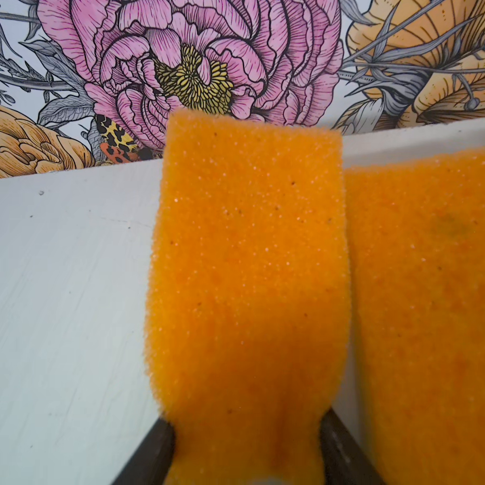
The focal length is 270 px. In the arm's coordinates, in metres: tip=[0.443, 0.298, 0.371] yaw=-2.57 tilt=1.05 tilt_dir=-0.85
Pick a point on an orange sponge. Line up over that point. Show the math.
Orange sponge: pixel (249, 260)
Where the gripper would land: (252, 415)
Offset right in the image: about 0.010 m
Offset up in the image: about 0.038 m
Image right, in the arm's axes = (cos(yaw), sin(yaw)) = (cos(-2.57), sin(-2.57)) = (-0.841, -0.541)
Image up, in the arm's axes = (-sin(yaw), cos(yaw)) = (0.541, -0.841)
Move = offset right * image right + offset up * image up = 0.010 * (-0.841, -0.541) + 0.038 * (0.541, -0.841) = (0.012, -0.037) m
Goal = tip + move = (0.443, 0.298) + (0.012, -0.037) = (0.455, 0.261) m
Distance to move = sqrt(0.012^2 + (-0.037)^2) = 0.039 m
Lined up already (within 0.02 m)? 0.039 >= 0.02, so no
